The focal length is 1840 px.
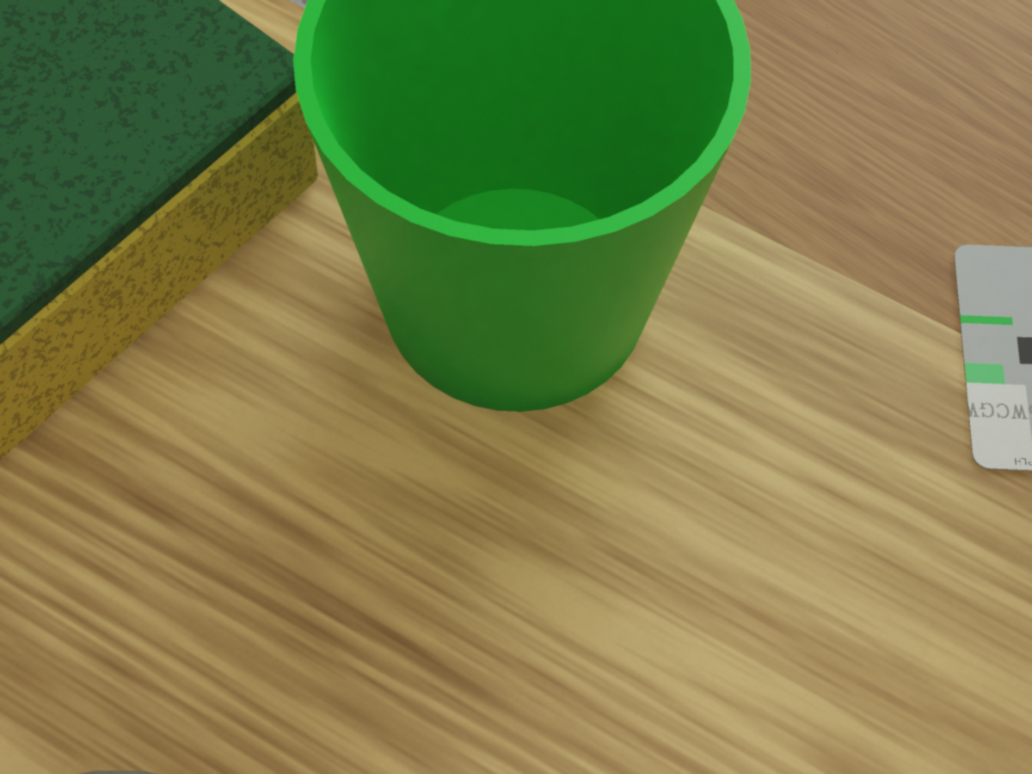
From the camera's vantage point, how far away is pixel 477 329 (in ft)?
1.107

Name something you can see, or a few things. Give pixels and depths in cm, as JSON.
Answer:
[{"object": "cup", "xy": [522, 160], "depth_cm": 39.1}]

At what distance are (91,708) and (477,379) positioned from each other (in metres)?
0.096

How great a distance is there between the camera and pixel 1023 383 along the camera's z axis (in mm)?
380

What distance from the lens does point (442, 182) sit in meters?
0.389

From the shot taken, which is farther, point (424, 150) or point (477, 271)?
point (424, 150)

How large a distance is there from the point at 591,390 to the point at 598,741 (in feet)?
0.244

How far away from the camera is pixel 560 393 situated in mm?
370

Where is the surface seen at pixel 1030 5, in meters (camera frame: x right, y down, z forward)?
(0.121, -0.090, 0.431)

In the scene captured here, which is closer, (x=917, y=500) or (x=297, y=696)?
(x=297, y=696)

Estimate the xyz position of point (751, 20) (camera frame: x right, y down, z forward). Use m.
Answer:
(0.055, -0.085, 0.428)

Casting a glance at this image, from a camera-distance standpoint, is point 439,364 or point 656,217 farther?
point 439,364

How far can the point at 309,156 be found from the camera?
15.42 inches

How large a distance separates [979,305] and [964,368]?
0.62 inches

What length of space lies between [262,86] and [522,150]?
0.058 m

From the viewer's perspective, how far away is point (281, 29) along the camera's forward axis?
1.391 ft

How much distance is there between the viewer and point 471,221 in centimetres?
39.4

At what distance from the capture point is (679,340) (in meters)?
0.385
